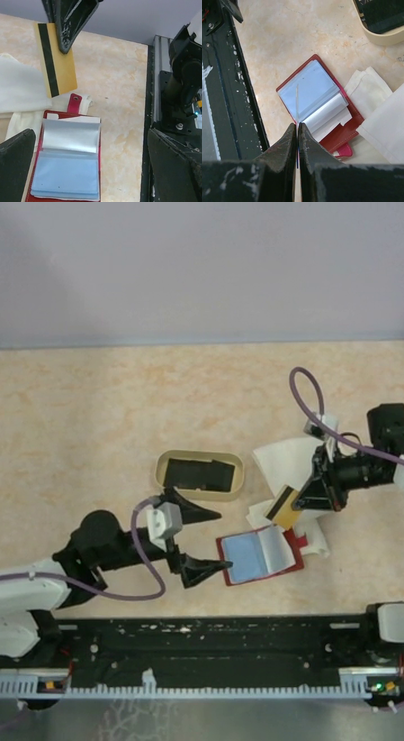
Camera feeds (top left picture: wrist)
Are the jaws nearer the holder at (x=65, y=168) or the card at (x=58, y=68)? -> the card
